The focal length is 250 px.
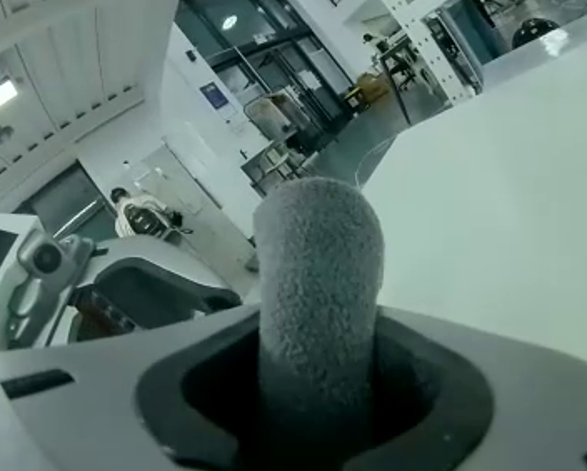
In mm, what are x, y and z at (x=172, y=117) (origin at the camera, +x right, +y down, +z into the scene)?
(-1737, -1573, 3117)

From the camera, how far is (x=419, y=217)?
313 millimetres

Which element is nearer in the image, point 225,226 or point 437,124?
point 437,124

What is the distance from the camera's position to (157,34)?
1.918 metres

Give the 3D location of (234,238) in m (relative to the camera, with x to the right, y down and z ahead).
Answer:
(-0.724, 0.042, 3.108)

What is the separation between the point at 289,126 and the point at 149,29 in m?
2.562

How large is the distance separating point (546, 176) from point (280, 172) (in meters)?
3.627

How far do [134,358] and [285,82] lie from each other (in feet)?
17.284

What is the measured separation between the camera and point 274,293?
7.8 cm

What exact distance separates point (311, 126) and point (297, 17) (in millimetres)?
3030

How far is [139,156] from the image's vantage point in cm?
291.5

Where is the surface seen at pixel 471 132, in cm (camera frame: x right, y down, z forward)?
(31.4, -16.8, 35.6)

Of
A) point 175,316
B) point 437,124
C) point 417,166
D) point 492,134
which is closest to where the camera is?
point 175,316

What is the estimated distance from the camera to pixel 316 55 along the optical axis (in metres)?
4.585

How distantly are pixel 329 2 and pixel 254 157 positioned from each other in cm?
470.8

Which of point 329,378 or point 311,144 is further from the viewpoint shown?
point 311,144

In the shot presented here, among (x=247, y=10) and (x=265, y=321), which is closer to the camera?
(x=265, y=321)

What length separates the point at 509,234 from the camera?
18.8 cm

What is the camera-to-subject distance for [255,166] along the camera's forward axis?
3.545 meters

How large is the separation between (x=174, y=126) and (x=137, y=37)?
4.241 ft

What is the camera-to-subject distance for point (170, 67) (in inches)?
121.95

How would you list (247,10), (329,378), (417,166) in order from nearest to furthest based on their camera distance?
(329,378) < (417,166) < (247,10)

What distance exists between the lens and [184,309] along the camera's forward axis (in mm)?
173
